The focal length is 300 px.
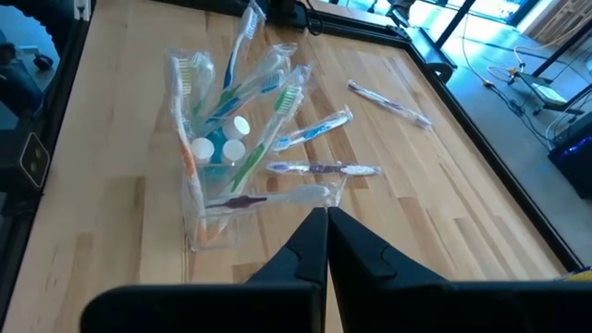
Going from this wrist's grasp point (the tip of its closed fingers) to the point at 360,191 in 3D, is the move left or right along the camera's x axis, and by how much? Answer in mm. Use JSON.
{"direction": "right", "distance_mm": 76}

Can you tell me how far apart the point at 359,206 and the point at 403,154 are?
0.17 m

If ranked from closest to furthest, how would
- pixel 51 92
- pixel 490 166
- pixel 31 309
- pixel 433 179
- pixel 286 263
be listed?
pixel 286 263
pixel 31 309
pixel 51 92
pixel 433 179
pixel 490 166

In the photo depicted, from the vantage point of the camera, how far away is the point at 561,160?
251.3 cm

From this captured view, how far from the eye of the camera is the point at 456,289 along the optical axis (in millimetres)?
34

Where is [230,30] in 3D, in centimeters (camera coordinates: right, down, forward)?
(-14.5, -27.5, 60.5)

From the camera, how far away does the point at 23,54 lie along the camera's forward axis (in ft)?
4.41

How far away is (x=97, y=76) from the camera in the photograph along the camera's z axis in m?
0.42

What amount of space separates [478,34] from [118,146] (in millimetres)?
4821

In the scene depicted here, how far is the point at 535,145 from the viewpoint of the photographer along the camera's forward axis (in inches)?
102.49

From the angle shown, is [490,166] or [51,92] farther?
[490,166]

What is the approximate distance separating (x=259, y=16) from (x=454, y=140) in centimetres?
47.1

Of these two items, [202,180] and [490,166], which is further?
[490,166]

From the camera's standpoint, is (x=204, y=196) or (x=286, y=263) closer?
(x=286, y=263)

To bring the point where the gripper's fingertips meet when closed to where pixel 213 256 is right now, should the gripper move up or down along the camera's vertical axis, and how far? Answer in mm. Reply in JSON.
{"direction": "down", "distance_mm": 80}

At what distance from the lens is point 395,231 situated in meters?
0.42

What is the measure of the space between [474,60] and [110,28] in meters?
3.82

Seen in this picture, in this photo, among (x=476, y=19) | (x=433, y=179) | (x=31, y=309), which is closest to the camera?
(x=31, y=309)

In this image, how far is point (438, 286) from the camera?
0.119ft

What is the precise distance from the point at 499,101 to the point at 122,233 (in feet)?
11.44

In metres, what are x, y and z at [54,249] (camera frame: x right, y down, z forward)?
(-0.233, 0.079, 0.278)

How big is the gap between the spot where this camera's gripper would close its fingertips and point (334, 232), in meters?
0.02

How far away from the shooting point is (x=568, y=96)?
3236mm

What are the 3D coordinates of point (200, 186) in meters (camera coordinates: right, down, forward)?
(-0.101, 0.021, 0.298)

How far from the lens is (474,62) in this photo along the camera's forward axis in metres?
3.35

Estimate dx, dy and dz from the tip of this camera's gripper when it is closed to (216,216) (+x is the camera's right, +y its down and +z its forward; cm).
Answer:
(-9.8, 3.4, 19.6)

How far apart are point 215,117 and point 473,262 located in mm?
410
